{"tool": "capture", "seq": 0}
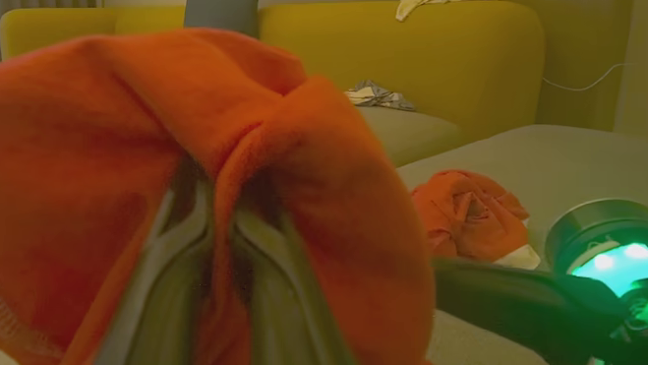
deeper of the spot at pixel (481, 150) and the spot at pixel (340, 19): The spot at pixel (340, 19)
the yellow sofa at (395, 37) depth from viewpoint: 154 centimetres
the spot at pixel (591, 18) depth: 147 centimetres
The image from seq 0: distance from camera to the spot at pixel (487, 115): 143 centimetres
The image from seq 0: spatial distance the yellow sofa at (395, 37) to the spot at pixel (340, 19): 25 centimetres
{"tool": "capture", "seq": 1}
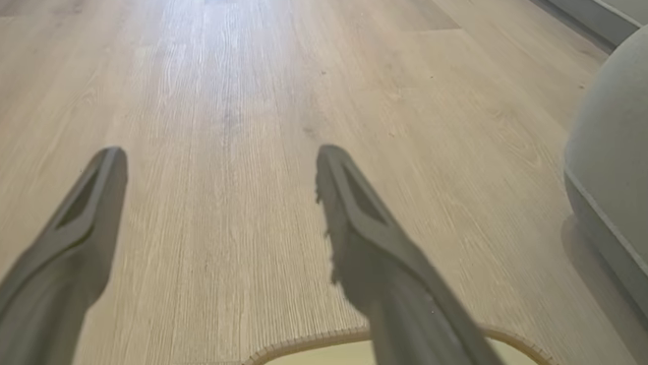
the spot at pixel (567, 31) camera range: 138 centimetres
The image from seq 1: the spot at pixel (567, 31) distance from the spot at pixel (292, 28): 74 centimetres
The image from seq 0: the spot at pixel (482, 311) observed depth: 18 centimetres
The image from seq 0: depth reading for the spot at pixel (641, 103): 169 centimetres
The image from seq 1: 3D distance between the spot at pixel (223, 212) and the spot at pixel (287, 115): 30 centimetres
